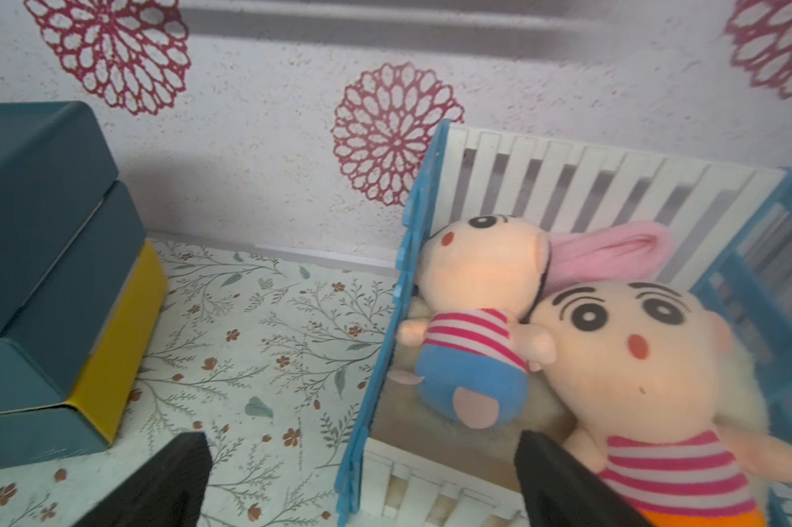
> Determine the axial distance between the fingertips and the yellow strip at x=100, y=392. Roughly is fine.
15 cm.
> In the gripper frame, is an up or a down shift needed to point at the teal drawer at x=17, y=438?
Down.
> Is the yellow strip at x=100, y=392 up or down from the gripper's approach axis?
Down.
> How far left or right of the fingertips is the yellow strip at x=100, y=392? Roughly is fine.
Left 23 cm.
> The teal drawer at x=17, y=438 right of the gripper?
Nope.
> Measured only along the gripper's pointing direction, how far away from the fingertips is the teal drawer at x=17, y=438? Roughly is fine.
12 cm.
